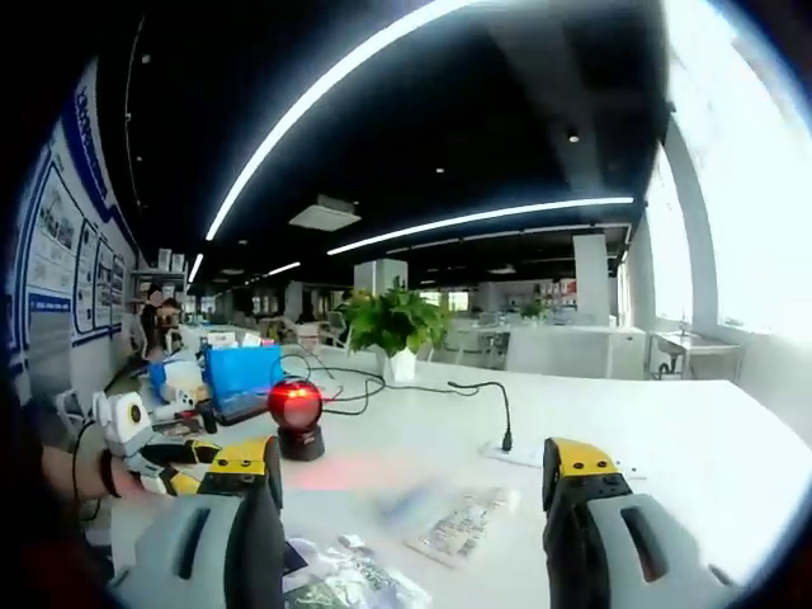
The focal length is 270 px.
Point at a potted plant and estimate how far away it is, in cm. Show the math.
Location: (396, 322)
Endpoints: (354, 298), (418, 347)
Apparent size = sqrt((418 - 354)^2 + (347 - 298)^2) = 81 px
Actual size: about 26.5 cm
Depth = focal length * actual size / apparent size = 270 * 26.5 / 81 = 88.3 cm
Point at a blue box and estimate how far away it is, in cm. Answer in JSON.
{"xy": [241, 373], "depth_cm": 57.3}
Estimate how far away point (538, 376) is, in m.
0.880
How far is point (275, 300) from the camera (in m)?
5.479
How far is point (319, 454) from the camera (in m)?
0.376
